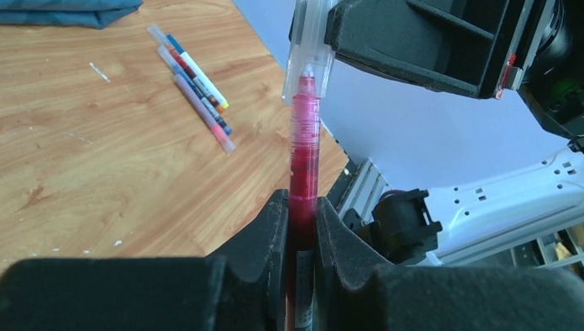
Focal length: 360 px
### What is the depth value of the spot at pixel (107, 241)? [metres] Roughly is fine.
0.31 m

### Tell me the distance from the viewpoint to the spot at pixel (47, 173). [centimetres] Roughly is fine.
30 cm

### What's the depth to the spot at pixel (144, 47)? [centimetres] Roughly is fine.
45 cm

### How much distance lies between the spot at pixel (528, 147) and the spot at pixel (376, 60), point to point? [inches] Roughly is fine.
28 in

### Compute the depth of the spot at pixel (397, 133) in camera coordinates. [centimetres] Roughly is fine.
77 cm

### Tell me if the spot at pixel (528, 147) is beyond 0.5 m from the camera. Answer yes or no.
Yes

